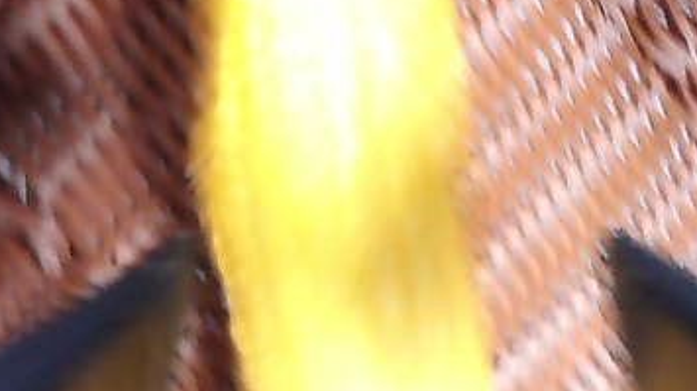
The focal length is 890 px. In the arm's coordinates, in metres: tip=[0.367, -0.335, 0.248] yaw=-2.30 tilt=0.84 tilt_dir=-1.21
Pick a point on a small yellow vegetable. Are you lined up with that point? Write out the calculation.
Small yellow vegetable: pixel (338, 201)
Spot straight below the gripper: (275, 302)
Gap right in the image ≈ 0.008 m
Gap up in the image ≈ 0.019 m
Image right, in the arm's axes = (cos(yaw), sin(yaw)) = (cos(-2.30), sin(-2.30)) = (-0.666, -0.746)
Image up, in the arm's axes = (-sin(yaw), cos(yaw)) = (0.746, -0.666)
Move = gap right * image right + gap up * image up = 0.008 * (-0.666, -0.746) + 0.019 * (0.746, -0.666) = (0.009, -0.019) m
New position = tip + move = (0.367, -0.335) + (0.009, -0.019) = (0.376, -0.354) m
Length of the move = sqrt(0.009^2 + (-0.019)^2) = 0.021 m
Lined up (within 0.02 m)? 0.021 >= 0.02, so no
